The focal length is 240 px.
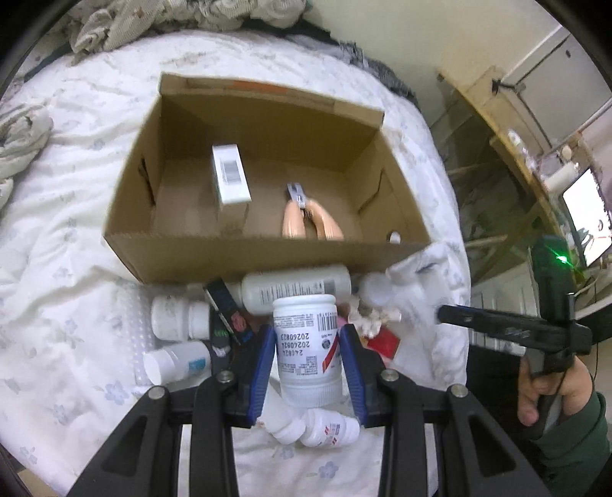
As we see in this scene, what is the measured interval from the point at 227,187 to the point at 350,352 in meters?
0.18

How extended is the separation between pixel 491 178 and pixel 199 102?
1.45m

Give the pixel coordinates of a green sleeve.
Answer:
(583, 439)

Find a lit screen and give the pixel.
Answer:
[585, 218]

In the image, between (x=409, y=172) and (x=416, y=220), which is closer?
(x=416, y=220)

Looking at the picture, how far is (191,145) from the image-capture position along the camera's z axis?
0.24 meters

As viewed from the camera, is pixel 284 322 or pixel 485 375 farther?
pixel 485 375

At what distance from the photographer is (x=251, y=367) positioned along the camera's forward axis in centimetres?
8.3

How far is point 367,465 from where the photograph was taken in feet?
0.62

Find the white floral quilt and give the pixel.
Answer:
(65, 229)

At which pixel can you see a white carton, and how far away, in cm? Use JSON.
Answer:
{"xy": [230, 174], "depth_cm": 20.7}

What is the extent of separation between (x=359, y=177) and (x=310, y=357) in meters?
0.28

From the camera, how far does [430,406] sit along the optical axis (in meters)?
0.06

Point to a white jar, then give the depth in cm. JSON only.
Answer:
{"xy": [307, 346], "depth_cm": 11.4}

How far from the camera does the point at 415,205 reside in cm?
23.1

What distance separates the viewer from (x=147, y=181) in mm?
183

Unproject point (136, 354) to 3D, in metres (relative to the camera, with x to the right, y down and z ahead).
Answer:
(-0.136, 0.068, 0.143)

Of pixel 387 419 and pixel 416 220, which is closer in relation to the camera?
pixel 387 419

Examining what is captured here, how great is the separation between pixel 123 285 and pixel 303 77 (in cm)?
60.6

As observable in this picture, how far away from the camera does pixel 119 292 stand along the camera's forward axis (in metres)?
0.17

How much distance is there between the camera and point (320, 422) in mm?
169

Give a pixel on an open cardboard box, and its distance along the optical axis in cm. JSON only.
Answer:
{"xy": [268, 260], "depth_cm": 18.1}

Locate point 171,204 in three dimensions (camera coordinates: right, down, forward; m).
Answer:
(-0.154, -0.074, 0.230)
